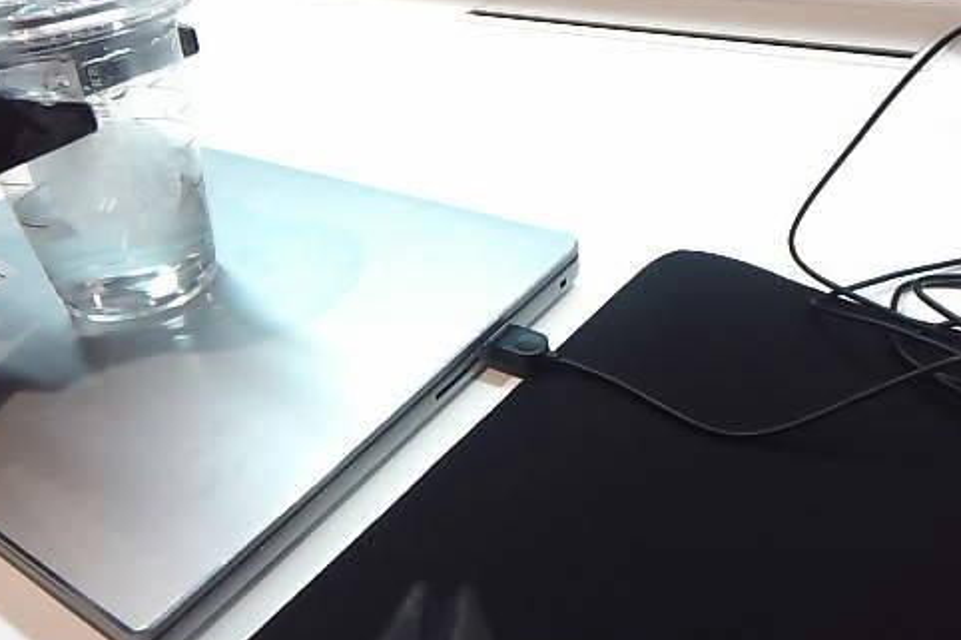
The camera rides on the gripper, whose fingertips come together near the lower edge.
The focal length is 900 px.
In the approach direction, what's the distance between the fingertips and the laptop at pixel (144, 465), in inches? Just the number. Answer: 6.3
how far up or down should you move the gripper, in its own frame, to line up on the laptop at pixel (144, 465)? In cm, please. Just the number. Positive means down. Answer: 13.0
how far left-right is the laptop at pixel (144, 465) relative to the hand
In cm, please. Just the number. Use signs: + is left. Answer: 12.2
